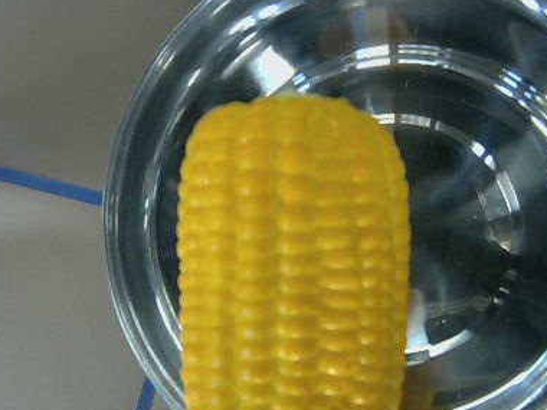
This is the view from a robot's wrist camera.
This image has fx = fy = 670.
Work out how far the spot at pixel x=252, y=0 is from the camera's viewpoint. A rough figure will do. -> 32 cm
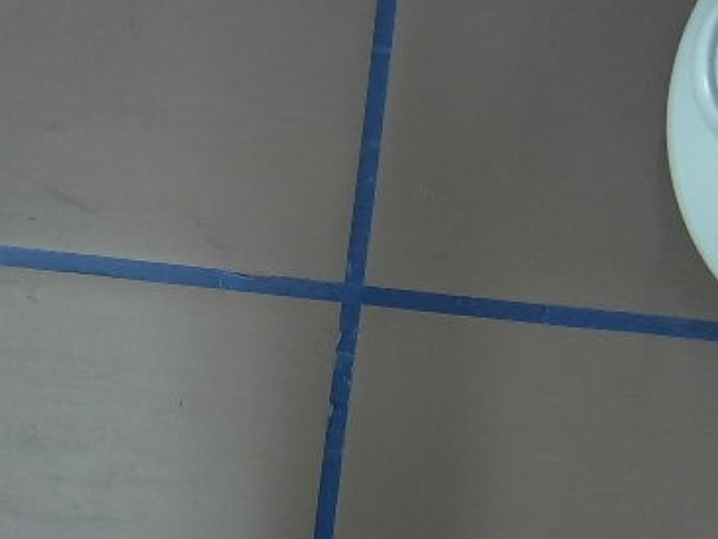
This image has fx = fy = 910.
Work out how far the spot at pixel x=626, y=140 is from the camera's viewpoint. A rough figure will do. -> 47 cm
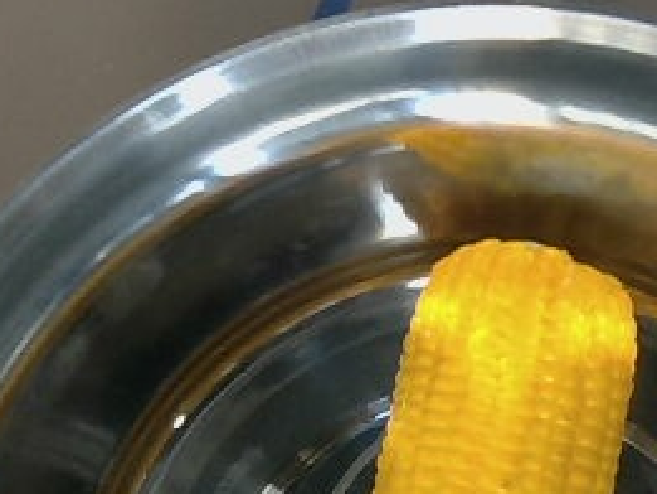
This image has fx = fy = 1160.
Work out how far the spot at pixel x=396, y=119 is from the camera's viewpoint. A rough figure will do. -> 24 cm
